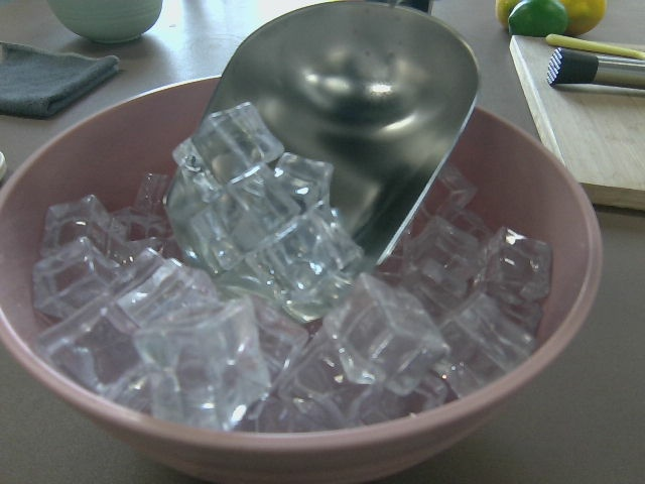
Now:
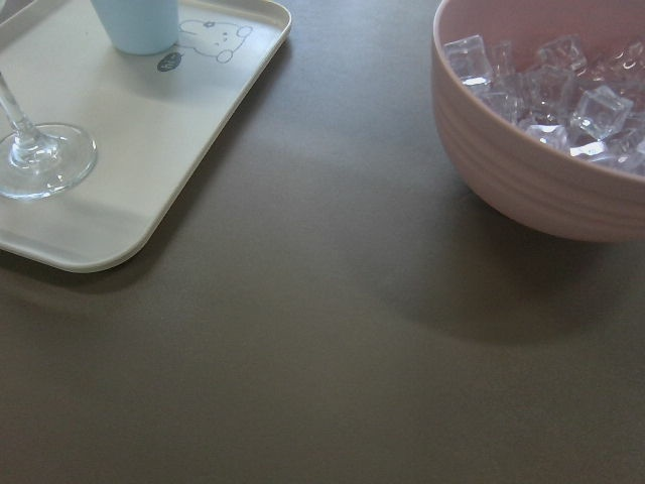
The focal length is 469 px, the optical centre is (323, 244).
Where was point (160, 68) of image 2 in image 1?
out of view
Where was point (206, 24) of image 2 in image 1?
out of view
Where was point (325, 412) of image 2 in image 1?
out of view
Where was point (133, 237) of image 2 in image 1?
out of view
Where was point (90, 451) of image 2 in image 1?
out of view
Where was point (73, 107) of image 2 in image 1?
out of view
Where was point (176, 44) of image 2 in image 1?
out of view
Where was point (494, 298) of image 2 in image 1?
out of view
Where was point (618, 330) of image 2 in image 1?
out of view
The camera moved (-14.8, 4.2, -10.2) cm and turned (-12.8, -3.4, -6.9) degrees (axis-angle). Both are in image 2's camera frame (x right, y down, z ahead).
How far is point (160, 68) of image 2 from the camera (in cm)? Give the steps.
Match in image 1: out of view, so can't triangulate
Depth ≈ 38.3 cm
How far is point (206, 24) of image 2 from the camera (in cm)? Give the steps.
Match in image 1: out of view, so can't triangulate
Depth ≈ 42.5 cm
